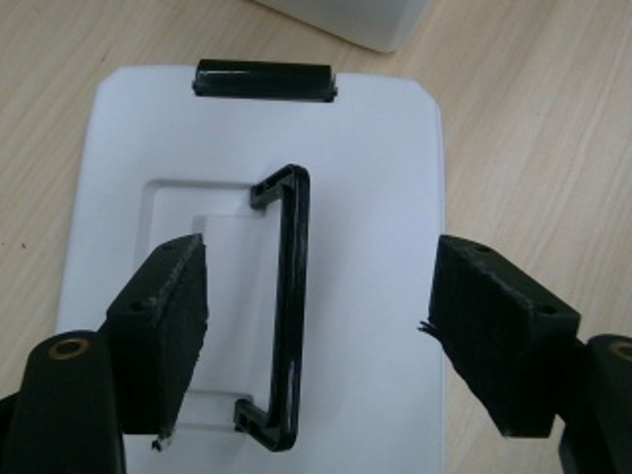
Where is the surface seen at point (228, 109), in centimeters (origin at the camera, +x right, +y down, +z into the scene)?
(-4.3, -6.2, 20.5)

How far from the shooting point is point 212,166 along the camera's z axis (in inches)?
7.85

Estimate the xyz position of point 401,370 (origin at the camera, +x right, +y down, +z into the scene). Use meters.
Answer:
(0.037, 0.058, 0.188)

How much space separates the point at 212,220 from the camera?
0.198m

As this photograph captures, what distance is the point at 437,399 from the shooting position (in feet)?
0.616

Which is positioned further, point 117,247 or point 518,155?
point 518,155

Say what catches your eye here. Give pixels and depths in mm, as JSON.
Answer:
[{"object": "black clip", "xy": [263, 79], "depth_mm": 206}]

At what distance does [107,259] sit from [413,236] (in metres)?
0.140

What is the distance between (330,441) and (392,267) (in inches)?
3.11

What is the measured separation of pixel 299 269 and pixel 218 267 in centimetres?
6.0

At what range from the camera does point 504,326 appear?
7.8 centimetres

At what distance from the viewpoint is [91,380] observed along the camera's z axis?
59 mm

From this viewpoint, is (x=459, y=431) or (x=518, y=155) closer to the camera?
(x=459, y=431)

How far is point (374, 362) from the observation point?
7.41 inches

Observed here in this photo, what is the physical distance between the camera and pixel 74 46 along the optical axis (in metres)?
0.236

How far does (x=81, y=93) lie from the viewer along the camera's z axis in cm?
23.2

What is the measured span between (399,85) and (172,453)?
197 millimetres

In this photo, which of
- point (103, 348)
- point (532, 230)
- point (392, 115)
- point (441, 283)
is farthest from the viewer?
point (532, 230)
